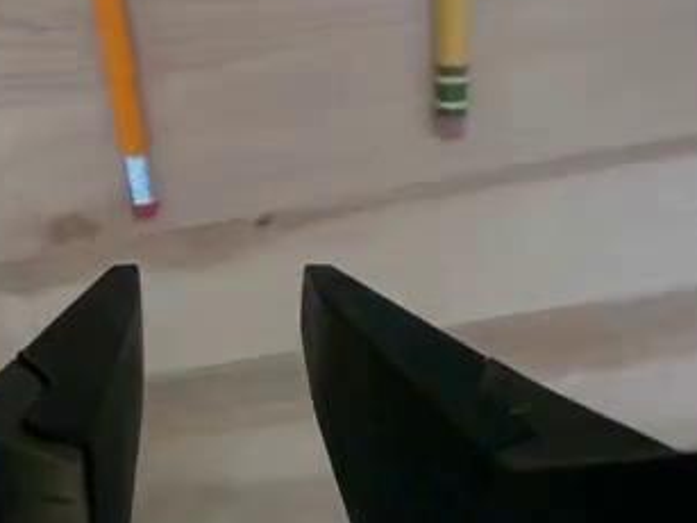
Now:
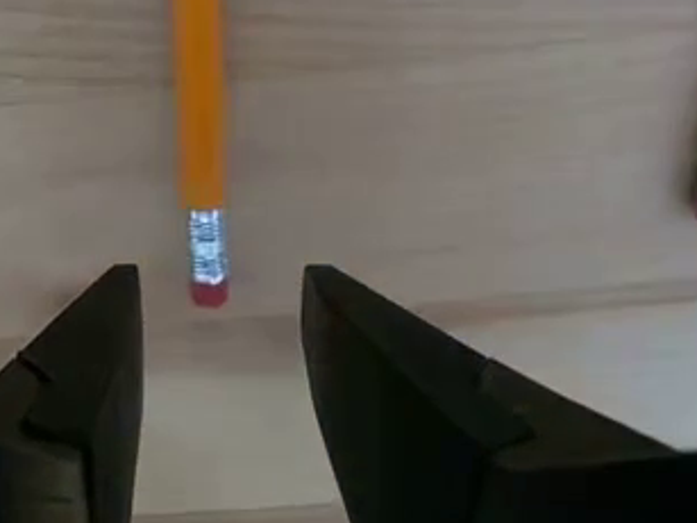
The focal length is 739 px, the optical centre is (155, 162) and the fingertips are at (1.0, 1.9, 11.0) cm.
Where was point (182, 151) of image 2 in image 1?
[117, 122]
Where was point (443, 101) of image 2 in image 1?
[272, 78]
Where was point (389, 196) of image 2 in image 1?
[249, 140]
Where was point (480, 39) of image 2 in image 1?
[286, 39]
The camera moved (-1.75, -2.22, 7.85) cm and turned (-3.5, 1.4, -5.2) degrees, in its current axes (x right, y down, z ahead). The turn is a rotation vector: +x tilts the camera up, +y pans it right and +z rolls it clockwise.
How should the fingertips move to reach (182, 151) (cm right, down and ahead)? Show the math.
Same point in image 1: (117, 122)
Lens distortion: small
With the camera's turn undone = (117, 122) rotated by (3.5, -1.4, 5.2) degrees = (105, 72)
Shift in y = 72 - 151 = -79 px
Pixels from centre = 72 - 162 = -90 px
Depth = (focal length * move down - pixels from centre * move ahead) / shift = (739 * (-2.22) - (-90) * 7.85) / (-79) = (-1640.58 - (-706.5)) / (-79) = -934.08 / (-79) = 11.8 cm
Right of the camera = (x - centre x) * depth / focal length = (182 - 155) * 11.8 / 739 = 0.4 cm
Down from the camera = (y - centre y) * depth / focal length = (151 - 162) * 11.8 / 739 = -0.2 cm
From the fingertips = (right, down, depth) - fingertips = (0.4, -0.2, 11.8) - (1.0, 1.9, 11.0) = (-0.6, -2.1, 0.8) cm
Between the fingers? no
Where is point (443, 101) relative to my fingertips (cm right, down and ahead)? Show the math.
Same point in image 1: (272, 78)
Lens distortion: small
With the camera's turn undone = (272, 78) rotated by (3.5, -1.4, 5.2) degrees = (264, 43)
Shift in x = 264 - 443 = -179 px
Pixels from centre = 264 - 155 = 109 px
Depth = (focal length * move right - pixels from centre * move ahead) / shift = (739 * (-1.75) - 109 * 7.85) / (-179) = (-1293.25 - 855.65) / (-179) = -2148.9 / (-179) = 12.0 cm
Right of the camera = (x - centre x) * depth / focal length = (443 - 155) * 12.0 / 739 = 4.7 cm
Down from the camera = (y - centre y) * depth / focal length = (101 - 162) * 12.0 / 739 = -1.0 cm
From the fingertips = (right, down, depth) - fingertips = (4.7, -1.0, 12.0) - (1.0, 1.9, 11.0) = (3.7, -2.9, 1.0) cm
Between the fingers? no
